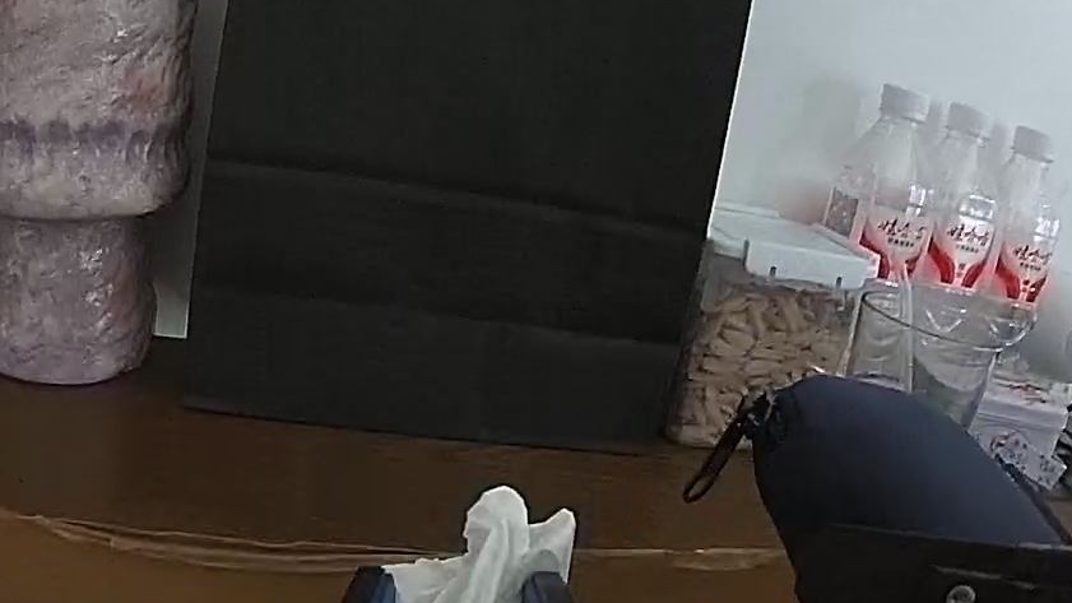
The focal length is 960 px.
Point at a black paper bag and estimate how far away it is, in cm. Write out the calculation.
Location: (486, 32)
Edge pixels: (217, 78), (718, 166)
Span in pixels = √((718 - 217)² + (166 - 78)²) = 509 px
Real span ≈ 24.7 cm
Distance from the camera = focal length · real span / span in pixels = 960 · 24.7 / 509 = 46.6 cm
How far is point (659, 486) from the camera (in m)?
0.478
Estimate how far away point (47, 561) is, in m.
0.237
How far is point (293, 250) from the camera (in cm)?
45.5
